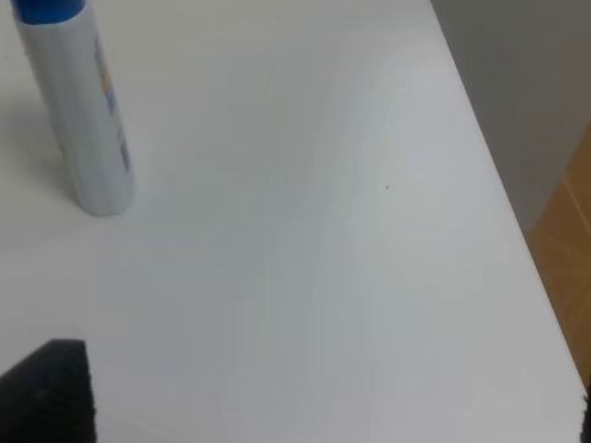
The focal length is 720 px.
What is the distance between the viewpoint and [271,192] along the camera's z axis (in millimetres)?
470

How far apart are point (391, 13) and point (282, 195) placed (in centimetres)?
21.7

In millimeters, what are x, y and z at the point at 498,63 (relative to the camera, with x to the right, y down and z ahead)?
(274, -212, 960)

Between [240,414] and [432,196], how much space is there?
0.192 m

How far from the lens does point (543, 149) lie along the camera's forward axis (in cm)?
116.1

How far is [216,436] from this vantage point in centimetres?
37.1

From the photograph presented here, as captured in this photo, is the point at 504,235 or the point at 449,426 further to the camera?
the point at 504,235

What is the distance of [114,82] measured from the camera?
1.727 feet

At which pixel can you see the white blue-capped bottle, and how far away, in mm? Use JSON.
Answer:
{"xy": [67, 81], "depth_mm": 372}

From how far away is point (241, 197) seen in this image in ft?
1.531

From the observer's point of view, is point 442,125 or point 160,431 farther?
point 442,125

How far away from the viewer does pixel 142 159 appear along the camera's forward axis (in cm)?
48.3

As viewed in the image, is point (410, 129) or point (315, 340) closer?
point (315, 340)

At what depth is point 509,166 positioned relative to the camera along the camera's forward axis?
3.877ft

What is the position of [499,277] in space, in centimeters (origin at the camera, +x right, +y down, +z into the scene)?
(12.4, 3.4, 43.4)

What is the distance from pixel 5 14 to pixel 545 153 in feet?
2.887

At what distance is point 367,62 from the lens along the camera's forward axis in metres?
0.553

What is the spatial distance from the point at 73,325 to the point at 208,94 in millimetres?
198
